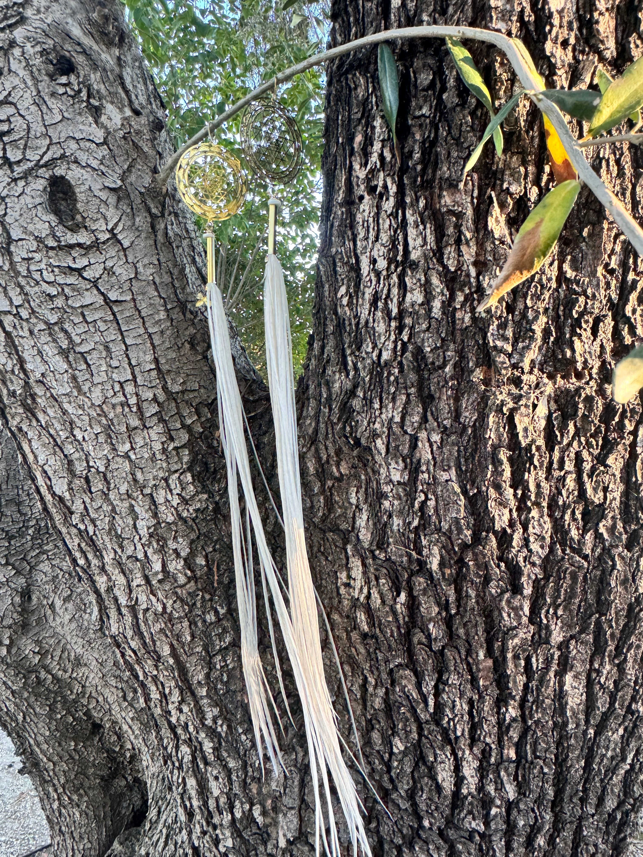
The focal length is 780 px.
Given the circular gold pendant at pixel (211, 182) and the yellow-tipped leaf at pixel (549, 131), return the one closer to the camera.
The yellow-tipped leaf.

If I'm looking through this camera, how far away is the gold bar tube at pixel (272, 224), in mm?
389 mm.

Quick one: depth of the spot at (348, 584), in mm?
396 mm.

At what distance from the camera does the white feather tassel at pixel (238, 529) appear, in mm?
408 mm.

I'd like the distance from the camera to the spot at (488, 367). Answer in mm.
356 mm.

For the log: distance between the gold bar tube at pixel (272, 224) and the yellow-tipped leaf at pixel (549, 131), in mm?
139 mm.

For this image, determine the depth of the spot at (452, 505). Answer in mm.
370 mm.

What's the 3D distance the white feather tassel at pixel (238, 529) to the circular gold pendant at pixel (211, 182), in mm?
182 mm.

